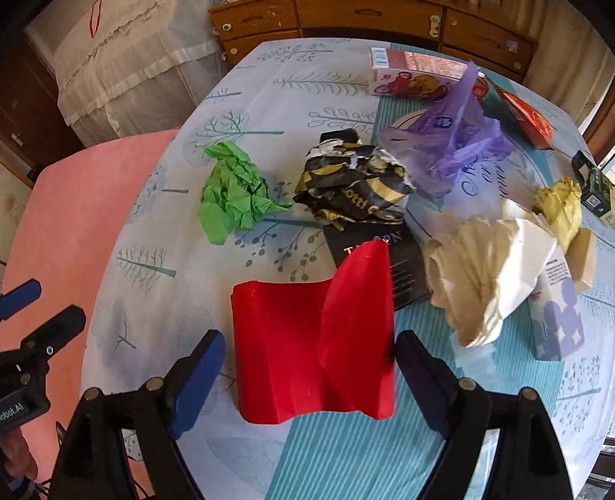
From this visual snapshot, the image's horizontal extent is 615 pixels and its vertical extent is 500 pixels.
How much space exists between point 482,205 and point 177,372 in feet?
0.787

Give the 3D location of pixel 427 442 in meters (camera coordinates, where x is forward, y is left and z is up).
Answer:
(0.116, -0.083, -0.130)

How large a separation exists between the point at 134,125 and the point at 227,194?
4.761ft

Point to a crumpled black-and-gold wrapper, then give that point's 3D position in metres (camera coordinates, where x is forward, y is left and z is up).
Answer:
(354, 184), at (0.132, -0.026, 0.036)

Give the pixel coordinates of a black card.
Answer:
[412,257]

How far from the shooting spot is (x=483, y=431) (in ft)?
0.137

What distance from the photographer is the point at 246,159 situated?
0.585 feet

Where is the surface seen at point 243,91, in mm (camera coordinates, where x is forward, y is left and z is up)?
(281, 88, 220)

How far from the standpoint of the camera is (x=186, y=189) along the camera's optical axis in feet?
0.735

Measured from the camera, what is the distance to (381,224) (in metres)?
0.171

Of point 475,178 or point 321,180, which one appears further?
point 475,178

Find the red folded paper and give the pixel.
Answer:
[315,350]

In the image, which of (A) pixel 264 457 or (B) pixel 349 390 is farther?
(A) pixel 264 457

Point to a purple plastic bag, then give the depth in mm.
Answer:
(447, 144), 136 mm

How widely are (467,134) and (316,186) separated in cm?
11.6

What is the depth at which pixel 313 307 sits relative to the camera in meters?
0.153

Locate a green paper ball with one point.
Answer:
(233, 188)

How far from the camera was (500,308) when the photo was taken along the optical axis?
9.6cm

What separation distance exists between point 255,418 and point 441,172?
196 millimetres

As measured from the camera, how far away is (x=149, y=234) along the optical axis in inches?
8.34

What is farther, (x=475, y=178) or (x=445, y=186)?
(x=475, y=178)

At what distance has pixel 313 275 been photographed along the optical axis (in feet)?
0.567
